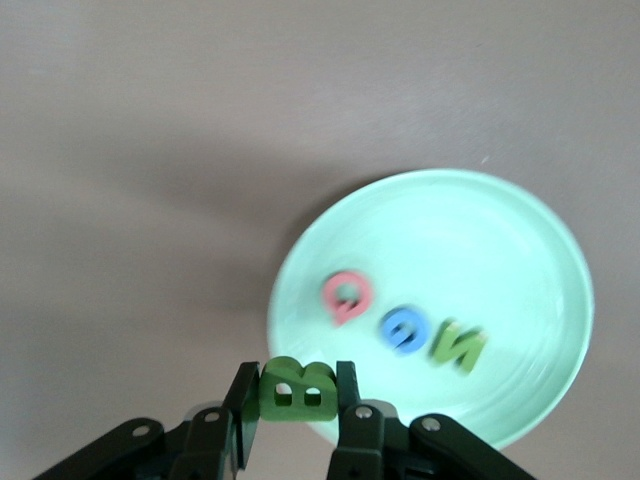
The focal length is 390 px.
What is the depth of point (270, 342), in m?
0.271
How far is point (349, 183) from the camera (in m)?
0.247
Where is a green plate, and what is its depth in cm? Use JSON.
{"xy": [461, 245], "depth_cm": 24.6}
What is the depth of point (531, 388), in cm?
25.5
